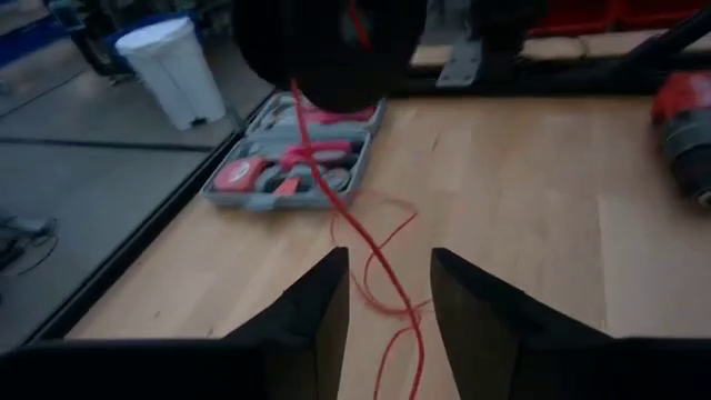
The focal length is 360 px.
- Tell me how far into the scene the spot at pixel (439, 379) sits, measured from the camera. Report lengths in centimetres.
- I'd estimate 25.4cm.
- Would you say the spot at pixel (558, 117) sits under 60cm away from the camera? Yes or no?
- Yes.
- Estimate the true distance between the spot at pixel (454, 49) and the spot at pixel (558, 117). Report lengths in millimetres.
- Straight line: 211mm.
